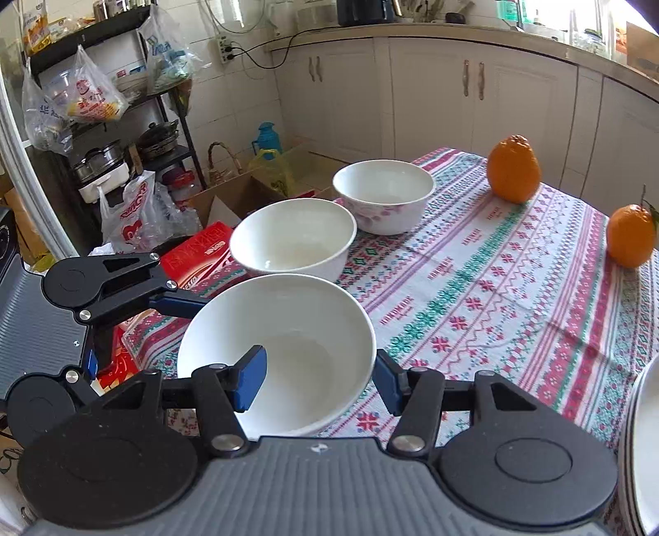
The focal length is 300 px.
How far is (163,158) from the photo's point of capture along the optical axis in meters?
1.208

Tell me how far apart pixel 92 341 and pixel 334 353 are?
0.136 meters

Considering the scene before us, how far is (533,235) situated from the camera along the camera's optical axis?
1.002ft

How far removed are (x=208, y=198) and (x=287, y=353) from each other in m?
0.960

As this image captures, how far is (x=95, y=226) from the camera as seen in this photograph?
1.055 m

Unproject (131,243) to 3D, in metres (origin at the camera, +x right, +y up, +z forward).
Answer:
(-0.717, 0.153, 1.013)

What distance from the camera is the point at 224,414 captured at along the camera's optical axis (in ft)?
0.220

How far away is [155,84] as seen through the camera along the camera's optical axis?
0.883 m

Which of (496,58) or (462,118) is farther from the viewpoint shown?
(462,118)

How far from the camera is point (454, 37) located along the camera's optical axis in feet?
2.328

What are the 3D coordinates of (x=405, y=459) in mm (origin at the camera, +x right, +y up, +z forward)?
(17, -34, 51)

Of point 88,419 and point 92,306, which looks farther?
point 92,306

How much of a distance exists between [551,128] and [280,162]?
107.8cm

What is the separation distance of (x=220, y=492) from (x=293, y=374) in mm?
134

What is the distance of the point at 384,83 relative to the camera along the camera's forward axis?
1079 mm

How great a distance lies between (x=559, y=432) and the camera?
1.91 inches

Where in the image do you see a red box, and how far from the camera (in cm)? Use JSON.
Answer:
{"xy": [198, 256], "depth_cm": 59.1}

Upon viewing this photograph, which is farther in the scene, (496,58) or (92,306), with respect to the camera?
(496,58)

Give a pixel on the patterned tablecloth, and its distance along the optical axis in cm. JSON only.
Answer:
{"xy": [474, 297], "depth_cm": 25.5}

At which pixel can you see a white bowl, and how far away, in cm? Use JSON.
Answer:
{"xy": [288, 330], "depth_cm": 18.1}
